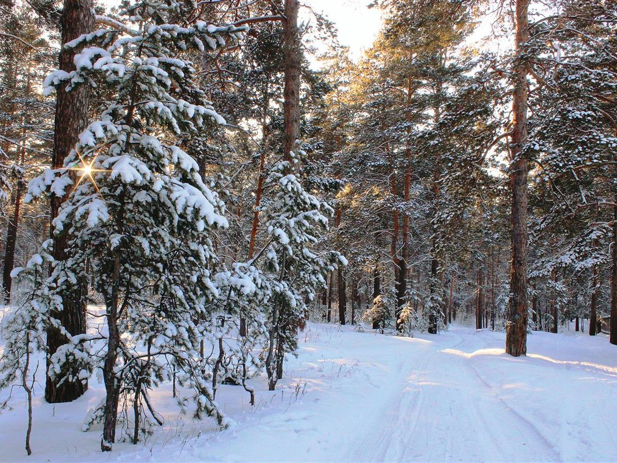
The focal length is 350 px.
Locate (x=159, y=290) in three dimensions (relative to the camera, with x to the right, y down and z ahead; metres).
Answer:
(-1.78, 0.71, 4.13)

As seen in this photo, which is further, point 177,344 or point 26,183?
point 26,183

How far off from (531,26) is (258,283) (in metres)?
10.7

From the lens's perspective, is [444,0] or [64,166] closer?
[64,166]

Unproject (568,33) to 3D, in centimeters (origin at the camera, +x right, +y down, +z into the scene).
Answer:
(780, -592, 1049)

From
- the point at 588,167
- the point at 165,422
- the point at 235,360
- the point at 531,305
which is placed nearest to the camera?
the point at 165,422

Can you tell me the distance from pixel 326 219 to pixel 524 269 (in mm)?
7157

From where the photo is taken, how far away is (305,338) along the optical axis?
13499 millimetres

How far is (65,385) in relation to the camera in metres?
5.33

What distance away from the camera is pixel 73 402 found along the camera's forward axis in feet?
17.5

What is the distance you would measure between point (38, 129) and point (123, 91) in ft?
39.7

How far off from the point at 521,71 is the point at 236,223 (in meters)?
9.90

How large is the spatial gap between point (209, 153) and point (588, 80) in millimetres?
10604

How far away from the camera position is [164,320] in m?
4.27

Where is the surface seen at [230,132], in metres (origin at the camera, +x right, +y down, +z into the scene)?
(-3.72, -4.71, 16.41)

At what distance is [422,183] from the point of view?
821 inches

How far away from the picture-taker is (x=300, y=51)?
760 centimetres

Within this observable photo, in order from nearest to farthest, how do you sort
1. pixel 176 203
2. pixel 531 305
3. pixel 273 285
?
1. pixel 176 203
2. pixel 273 285
3. pixel 531 305

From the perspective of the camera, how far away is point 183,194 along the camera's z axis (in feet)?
11.9

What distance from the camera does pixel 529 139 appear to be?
10345 mm

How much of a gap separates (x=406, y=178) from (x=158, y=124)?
1614cm

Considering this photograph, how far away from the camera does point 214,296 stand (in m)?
4.49

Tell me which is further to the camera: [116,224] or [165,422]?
[165,422]
